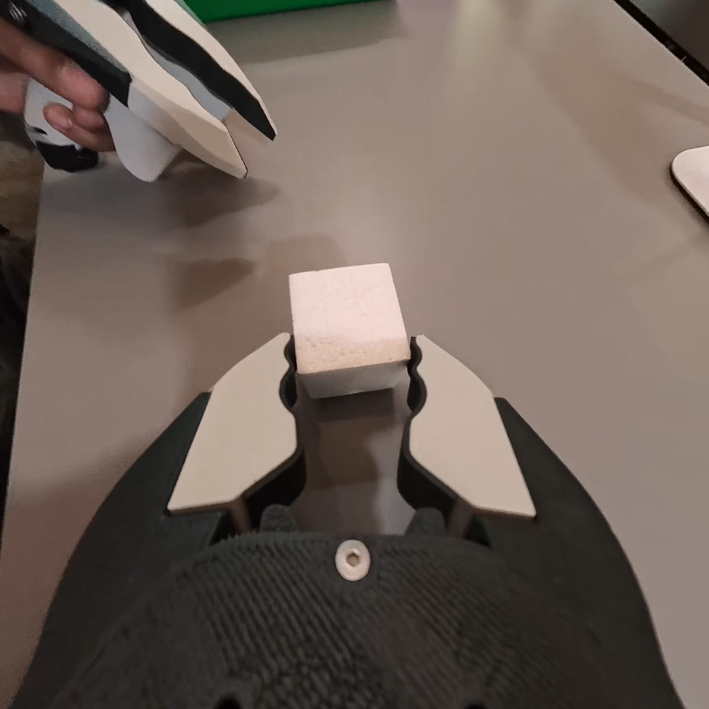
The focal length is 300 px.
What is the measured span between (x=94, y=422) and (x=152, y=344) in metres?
0.050

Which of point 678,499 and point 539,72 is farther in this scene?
point 539,72

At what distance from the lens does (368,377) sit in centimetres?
13.7

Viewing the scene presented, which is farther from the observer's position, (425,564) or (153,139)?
(153,139)

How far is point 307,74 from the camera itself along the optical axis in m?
0.275

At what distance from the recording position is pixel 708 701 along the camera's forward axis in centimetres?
12.6

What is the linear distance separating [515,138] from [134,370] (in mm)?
332

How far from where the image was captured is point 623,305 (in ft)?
0.635

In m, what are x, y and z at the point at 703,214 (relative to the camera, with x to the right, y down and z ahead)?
(0.261, -0.105, 0.222)

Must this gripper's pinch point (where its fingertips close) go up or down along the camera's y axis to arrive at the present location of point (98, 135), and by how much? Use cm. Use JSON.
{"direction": "up", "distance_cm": 13.0}

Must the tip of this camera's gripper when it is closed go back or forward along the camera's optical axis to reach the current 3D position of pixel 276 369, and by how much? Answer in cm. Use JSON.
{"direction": "back", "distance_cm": 4.2}

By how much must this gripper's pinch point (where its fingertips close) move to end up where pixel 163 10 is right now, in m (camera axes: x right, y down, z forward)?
(-0.104, -0.180, 0.016)

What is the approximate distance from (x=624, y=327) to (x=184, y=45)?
31.4cm

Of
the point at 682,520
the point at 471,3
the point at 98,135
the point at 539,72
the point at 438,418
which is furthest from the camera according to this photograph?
the point at 471,3

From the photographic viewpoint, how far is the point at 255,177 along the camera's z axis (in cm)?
22.8

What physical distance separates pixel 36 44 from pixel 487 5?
418 millimetres

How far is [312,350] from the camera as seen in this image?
122 millimetres

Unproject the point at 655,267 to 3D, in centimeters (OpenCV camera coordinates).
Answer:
(20.7, -6.0, 20.5)

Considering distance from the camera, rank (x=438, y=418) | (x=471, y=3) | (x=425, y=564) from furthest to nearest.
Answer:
(x=471, y=3)
(x=438, y=418)
(x=425, y=564)

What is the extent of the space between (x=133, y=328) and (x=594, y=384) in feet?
0.911

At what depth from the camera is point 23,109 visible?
7.17 inches

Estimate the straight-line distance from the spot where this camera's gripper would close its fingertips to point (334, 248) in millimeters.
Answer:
90

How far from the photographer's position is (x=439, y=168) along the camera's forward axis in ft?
0.772

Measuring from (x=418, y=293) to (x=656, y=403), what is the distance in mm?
150

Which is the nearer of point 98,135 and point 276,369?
point 276,369

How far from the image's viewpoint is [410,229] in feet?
0.698

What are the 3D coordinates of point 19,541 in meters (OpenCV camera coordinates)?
(-0.159, 0.089, 0.141)
